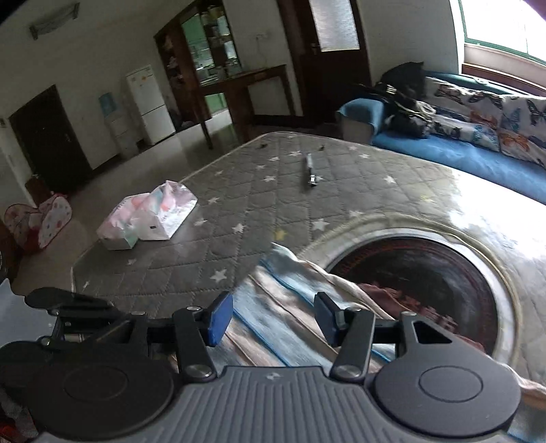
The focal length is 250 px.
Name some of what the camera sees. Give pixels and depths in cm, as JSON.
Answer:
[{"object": "grey quilted star-pattern table cover", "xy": [273, 191], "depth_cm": 47.1}, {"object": "dark round inset", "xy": [427, 273], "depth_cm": 26.7}]

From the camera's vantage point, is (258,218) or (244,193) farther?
(244,193)

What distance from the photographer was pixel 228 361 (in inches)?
9.02

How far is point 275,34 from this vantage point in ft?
6.552

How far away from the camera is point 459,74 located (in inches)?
45.73

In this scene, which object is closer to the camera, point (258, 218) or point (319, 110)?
point (258, 218)

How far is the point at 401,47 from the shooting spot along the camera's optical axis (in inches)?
52.22

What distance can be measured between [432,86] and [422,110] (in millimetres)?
367

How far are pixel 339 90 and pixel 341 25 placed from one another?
747mm

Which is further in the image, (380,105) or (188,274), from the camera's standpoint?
(380,105)

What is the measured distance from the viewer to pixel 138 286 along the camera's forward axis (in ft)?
1.183

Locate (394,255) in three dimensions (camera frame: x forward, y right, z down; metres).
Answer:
(0.301, 0.158, 0.024)

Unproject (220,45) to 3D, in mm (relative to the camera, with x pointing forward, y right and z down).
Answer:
(2678, -709, -2588)

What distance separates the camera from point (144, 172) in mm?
2849

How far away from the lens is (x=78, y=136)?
3.114 metres

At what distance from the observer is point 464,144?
41.87 inches

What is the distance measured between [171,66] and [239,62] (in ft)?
6.374

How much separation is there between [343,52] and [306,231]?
234.7cm
